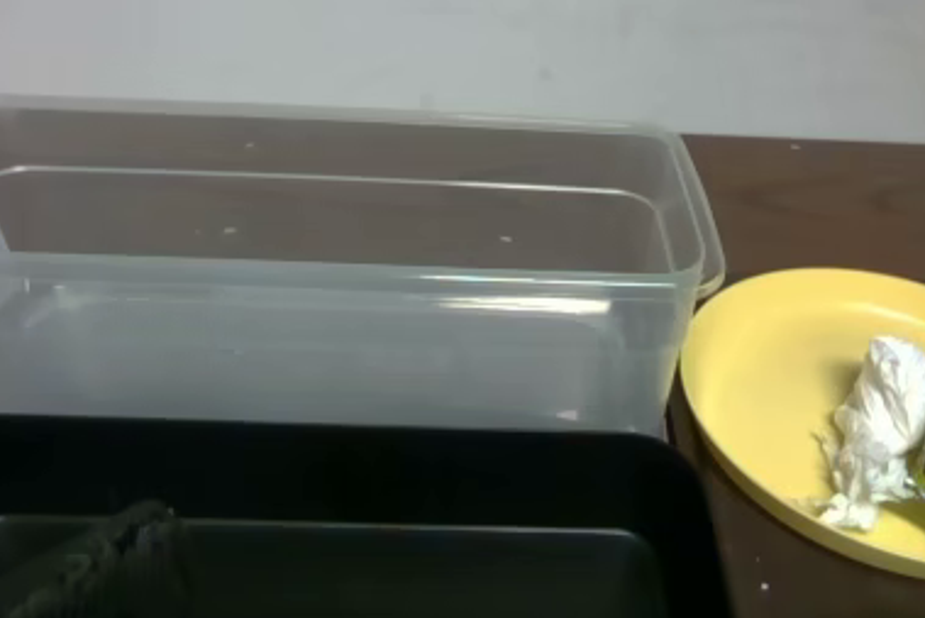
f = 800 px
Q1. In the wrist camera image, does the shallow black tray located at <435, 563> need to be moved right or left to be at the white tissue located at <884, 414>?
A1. right

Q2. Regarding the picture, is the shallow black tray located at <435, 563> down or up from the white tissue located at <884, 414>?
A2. down

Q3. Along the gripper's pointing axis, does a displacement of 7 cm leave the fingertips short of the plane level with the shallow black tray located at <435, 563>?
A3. yep

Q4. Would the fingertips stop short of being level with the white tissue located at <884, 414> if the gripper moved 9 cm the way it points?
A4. yep

